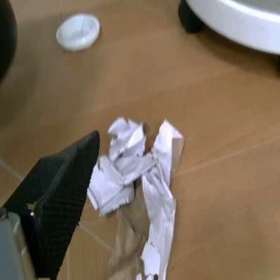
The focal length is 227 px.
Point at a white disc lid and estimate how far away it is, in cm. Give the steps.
Pixel: (78, 31)
Edge pixels: (56, 32), (99, 32)
Apparent span = 99 − 56 = 43 px
Real span ≈ 10.0 cm
Distance from the camera = focal length × real span ÷ apparent span = 227 × 10.0 ÷ 43 = 52.8 cm
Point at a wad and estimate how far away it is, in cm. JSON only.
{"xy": [136, 175], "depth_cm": 29.6}
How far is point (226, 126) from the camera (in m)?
0.39
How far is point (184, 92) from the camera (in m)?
0.43
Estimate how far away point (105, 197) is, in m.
0.30
